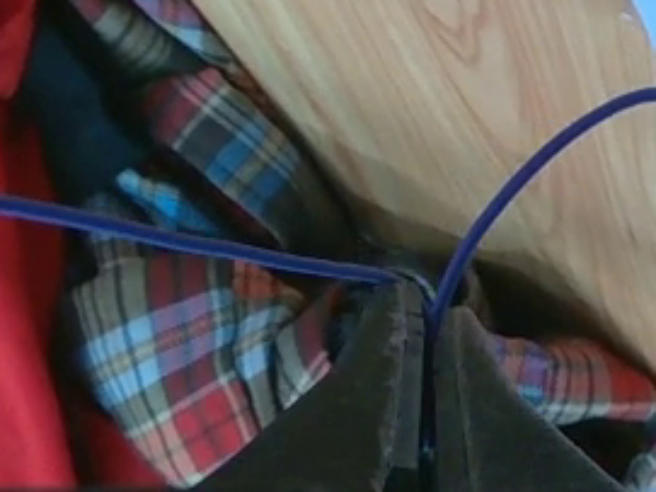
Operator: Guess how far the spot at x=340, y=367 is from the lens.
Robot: 10.8 cm
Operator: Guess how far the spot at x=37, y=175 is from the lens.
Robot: 33.1 cm
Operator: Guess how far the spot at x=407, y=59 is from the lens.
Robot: 24.0 cm
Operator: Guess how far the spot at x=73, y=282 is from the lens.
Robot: 32.9 cm
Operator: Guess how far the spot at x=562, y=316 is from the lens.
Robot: 30.3 cm
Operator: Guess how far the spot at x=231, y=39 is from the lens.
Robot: 31.5 cm
